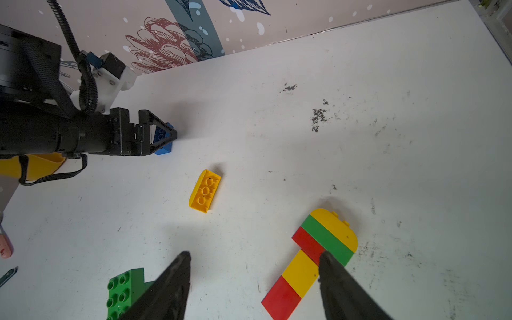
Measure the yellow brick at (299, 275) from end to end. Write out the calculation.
Physical span: about 3.8 cm
Opposite edges: (291, 286), (312, 260)
Span in pixels = sqrt((312 - 291)^2 + (286 - 260)^2) = 33 px
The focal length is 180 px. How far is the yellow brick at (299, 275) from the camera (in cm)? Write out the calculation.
Distance = focal length * physical span / span in pixels = 180 * 3.8 / 33 = 20.7 cm
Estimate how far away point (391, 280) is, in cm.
21.6
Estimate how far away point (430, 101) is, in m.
0.29
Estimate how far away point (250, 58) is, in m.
0.45
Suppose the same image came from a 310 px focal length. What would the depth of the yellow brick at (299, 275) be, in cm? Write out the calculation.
Distance = focal length * physical span / span in pixels = 310 * 3.8 / 33 = 35.7 cm
